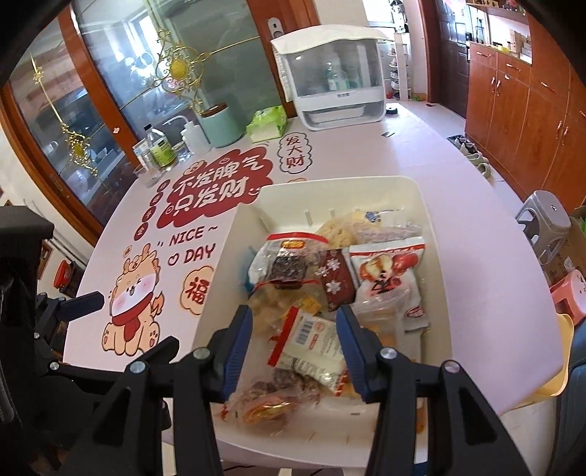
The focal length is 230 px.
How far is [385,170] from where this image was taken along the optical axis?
15.81 inches

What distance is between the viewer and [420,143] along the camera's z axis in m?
0.432

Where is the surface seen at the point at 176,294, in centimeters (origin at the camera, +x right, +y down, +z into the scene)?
(-20.6, 7.5, 35.0)

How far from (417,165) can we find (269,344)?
431 mm

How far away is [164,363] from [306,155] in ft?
1.618

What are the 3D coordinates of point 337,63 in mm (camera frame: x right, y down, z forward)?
(109, -473, 405)

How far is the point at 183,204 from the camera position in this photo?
512 millimetres

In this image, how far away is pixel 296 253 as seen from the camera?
270mm

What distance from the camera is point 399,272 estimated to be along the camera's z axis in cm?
21.7

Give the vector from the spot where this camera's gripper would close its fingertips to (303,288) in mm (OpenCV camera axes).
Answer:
(10, 5, 122)

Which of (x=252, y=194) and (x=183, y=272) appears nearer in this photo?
(x=183, y=272)

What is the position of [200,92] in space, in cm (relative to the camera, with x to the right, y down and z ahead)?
(-32.5, -55.6, 58.6)

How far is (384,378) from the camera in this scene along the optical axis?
0.068 meters

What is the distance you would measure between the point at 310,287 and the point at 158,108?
84.3cm

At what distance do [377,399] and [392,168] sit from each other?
0.435 metres

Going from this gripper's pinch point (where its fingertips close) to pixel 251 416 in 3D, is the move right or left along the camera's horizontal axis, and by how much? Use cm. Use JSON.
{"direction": "left", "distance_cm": 4.1}

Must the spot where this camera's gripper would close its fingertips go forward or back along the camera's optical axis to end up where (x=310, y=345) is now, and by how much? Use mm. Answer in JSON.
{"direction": "forward", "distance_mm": 69}

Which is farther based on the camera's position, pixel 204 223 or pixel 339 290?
pixel 204 223

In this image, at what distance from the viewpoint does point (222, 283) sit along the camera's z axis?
0.253m

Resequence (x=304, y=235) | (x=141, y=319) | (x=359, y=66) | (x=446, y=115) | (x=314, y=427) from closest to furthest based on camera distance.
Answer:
(x=314, y=427), (x=304, y=235), (x=141, y=319), (x=359, y=66), (x=446, y=115)

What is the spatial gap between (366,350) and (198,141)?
2.559 feet

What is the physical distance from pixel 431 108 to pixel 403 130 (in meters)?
2.567

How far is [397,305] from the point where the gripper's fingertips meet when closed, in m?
0.117

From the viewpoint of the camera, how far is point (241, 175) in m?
0.513

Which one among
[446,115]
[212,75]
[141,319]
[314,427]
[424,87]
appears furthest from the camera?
[424,87]

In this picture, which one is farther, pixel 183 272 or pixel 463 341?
pixel 183 272

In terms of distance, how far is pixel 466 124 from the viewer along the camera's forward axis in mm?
1367
